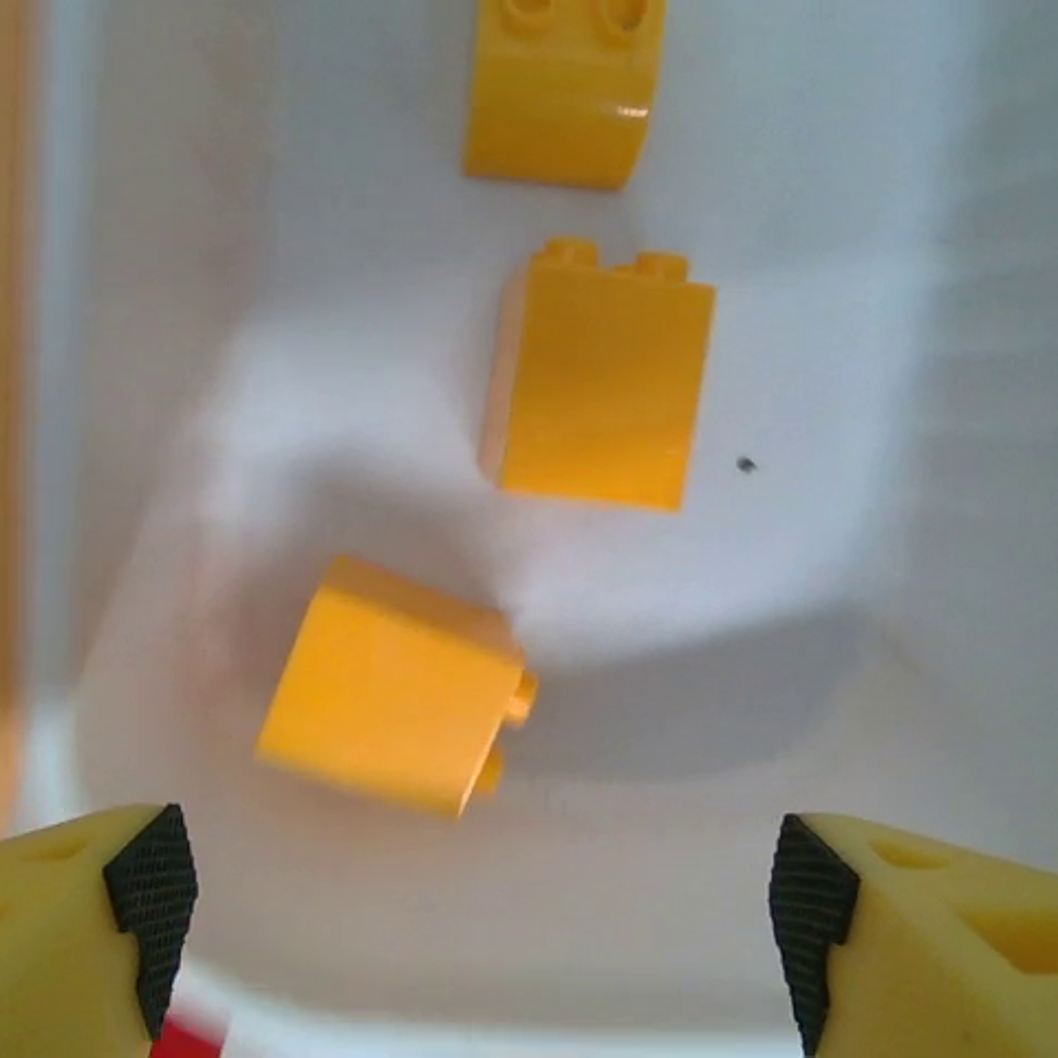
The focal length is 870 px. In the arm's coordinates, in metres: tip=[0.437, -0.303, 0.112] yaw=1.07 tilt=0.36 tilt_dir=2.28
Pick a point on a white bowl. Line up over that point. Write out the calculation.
White bowl: at (931, 441)
Where the gripper would land: (439, 699)
Offset right in the image ≈ 0.102 m
Offset up in the image ≈ 0.043 m
Image right, in the arm's axes = (cos(yaw), sin(yaw)) = (cos(1.07), sin(1.07)) = (0.480, 0.877)
Image up, in the arm's axes = (-sin(yaw), cos(yaw)) = (-0.877, 0.480)
Move = offset right × image right + offset up × image up = 0.102 × (0.480, 0.877) + 0.043 × (-0.877, 0.480) = (0.011, 0.110) m
Target = tip + move = (0.437, -0.303) + (0.011, 0.110) = (0.448, -0.193) m
Length of the move = √(0.011² + 0.110²) = 0.111 m
Lined up already (within 0.02 m)? 0.111 ≥ 0.02, so no
